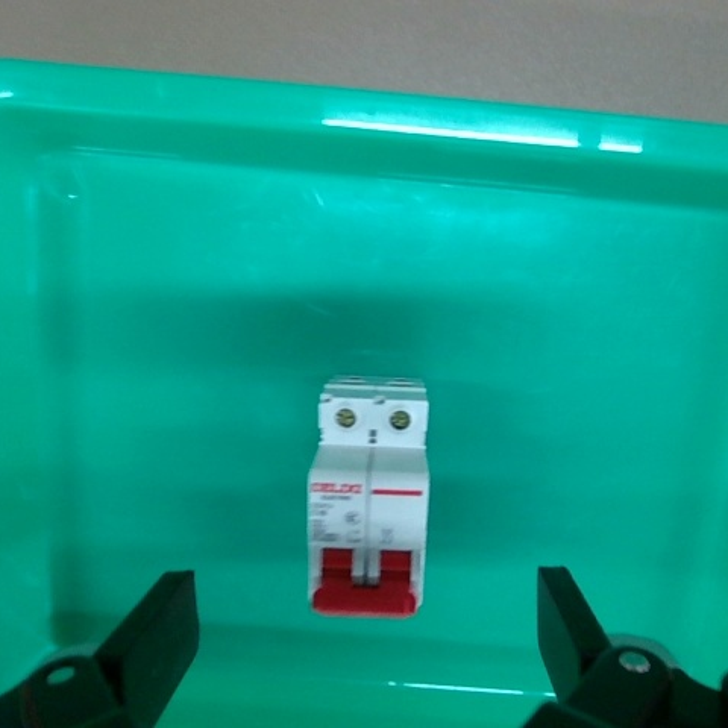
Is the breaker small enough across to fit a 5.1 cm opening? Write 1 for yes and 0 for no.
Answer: 1
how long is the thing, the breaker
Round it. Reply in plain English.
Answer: My estimate is 8 cm.
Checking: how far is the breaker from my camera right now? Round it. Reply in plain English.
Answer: 18 cm or so.
